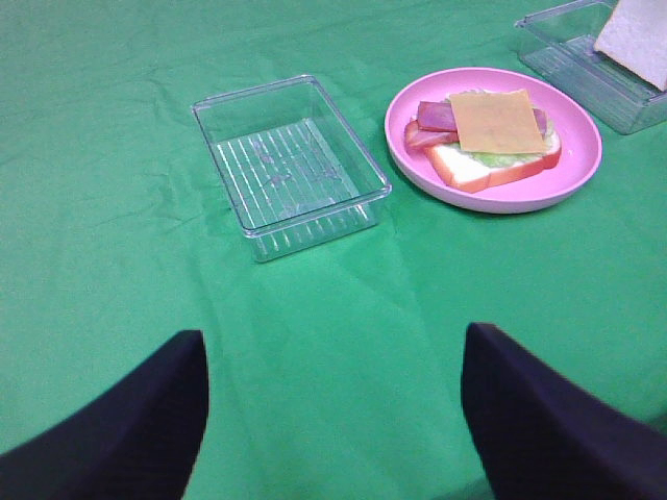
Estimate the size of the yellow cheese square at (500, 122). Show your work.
Actual size ≈ 7.9 cm
Edge pixels: (456, 124), (536, 121)
Size in pixels = √((536 - 456)² + (124 - 121)²) = 80 px
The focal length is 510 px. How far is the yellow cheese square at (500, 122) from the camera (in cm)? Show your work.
Depth = focal length · actual size / size in pixels = 510 · 7.9 / 80 = 50.4 cm
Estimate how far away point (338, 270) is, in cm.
44.2
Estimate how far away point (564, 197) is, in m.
0.467
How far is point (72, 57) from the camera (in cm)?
66.1
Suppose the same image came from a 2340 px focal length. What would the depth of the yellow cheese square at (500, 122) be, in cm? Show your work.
Depth = focal length · actual size / size in pixels = 2340 · 7.9 / 80 = 231.1 cm
